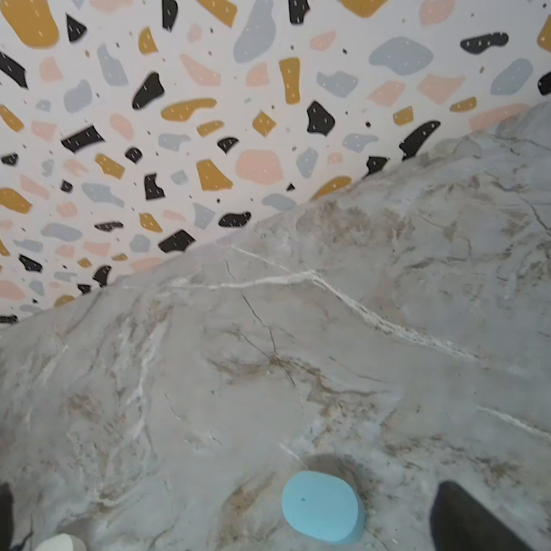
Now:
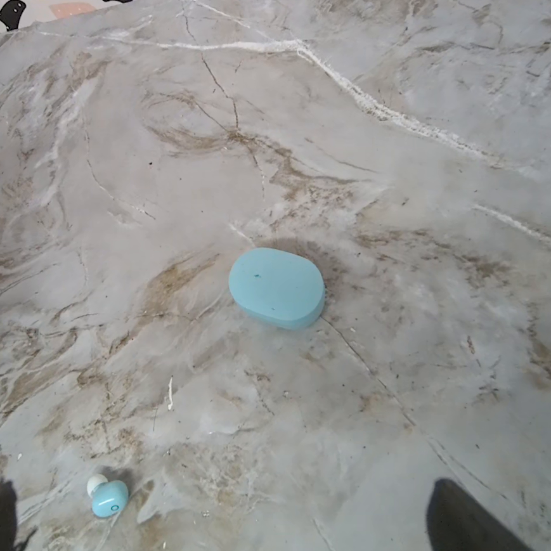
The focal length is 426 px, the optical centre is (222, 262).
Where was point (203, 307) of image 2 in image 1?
[268, 527]
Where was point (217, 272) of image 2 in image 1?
[275, 490]
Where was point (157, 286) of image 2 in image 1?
[229, 509]
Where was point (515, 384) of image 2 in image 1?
out of view
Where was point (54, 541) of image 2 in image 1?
out of view
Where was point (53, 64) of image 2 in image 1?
[134, 312]
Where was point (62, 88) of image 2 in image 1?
[142, 332]
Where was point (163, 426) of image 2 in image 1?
out of view
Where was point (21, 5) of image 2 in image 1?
[108, 268]
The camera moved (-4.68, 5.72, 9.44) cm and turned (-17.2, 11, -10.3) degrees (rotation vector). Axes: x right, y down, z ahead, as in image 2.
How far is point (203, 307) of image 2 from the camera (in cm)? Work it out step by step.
Match in image 1: (268, 527)
Lens distortion: small, but non-square pixels can throw off triangulation
Depth ≈ 29.0 cm
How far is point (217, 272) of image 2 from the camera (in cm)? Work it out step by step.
Match in image 1: (275, 490)
Lens distortion: small, but non-square pixels can throw off triangulation
Depth ≈ 29.8 cm
